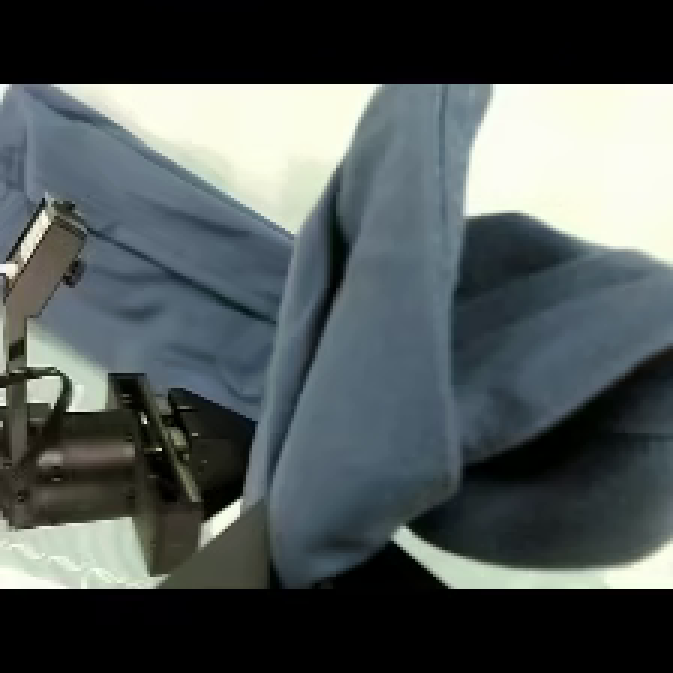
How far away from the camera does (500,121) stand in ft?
1.419

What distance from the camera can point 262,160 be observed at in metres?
0.472

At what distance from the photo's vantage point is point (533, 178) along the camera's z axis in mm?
430

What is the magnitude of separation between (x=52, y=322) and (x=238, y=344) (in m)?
0.148

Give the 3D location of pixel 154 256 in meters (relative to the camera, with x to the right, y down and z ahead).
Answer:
(-0.099, -0.085, 0.496)

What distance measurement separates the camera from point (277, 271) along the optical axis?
1.566 feet

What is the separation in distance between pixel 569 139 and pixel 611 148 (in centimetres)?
2.5

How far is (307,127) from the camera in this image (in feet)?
1.516

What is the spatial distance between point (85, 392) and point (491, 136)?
1.108 ft

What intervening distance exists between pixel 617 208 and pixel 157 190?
0.990ft

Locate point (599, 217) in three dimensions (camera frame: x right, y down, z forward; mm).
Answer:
(188, -96, 422)

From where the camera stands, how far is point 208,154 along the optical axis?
1.581 ft

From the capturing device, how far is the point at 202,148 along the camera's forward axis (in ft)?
1.584

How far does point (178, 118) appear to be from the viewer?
19.09 inches

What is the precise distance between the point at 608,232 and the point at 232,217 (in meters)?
0.241

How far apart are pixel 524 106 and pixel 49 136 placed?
1.072 ft

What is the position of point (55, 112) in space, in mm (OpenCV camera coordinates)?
(-171, -190, 499)

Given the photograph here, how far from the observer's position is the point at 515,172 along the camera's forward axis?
0.432 meters
